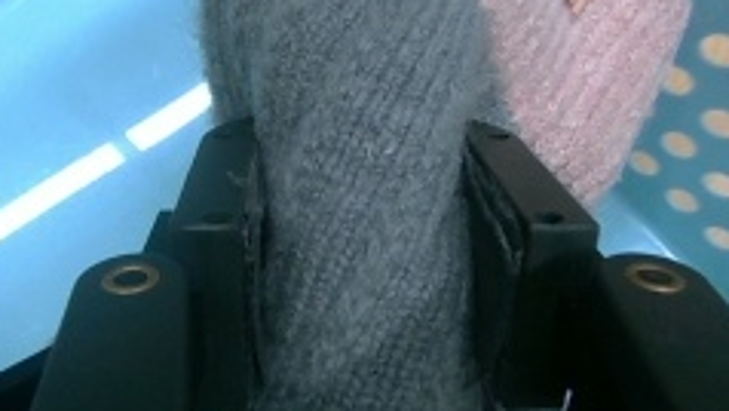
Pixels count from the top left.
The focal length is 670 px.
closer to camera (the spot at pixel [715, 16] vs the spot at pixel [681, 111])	The spot at pixel [715, 16]
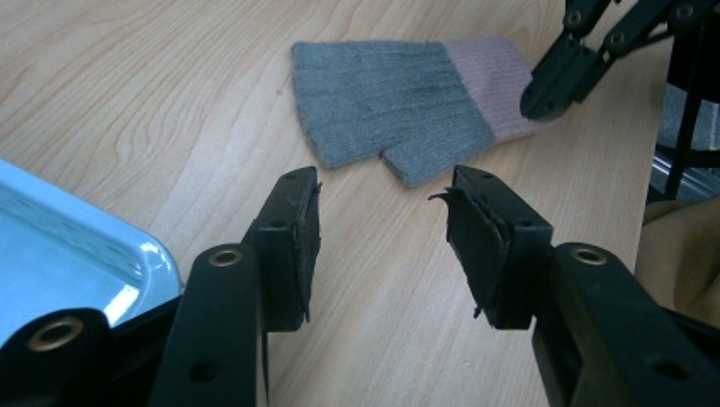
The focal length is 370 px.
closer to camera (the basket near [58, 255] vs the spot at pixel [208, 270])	The spot at pixel [208, 270]
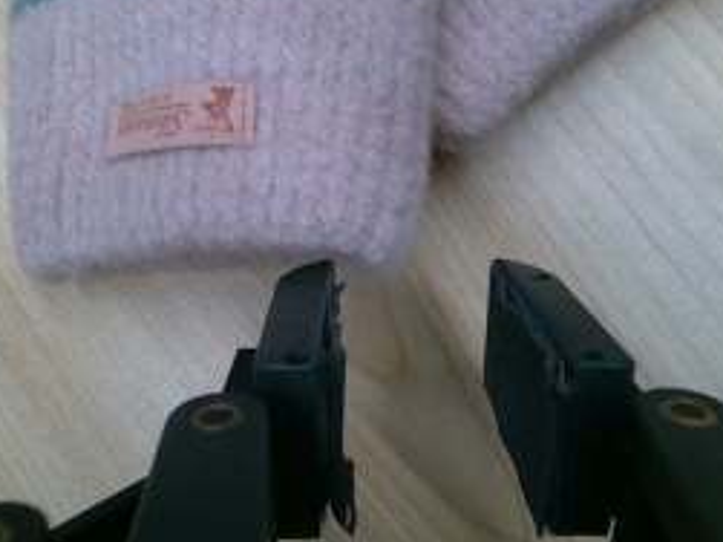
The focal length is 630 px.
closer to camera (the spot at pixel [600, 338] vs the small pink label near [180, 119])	The spot at pixel [600, 338]
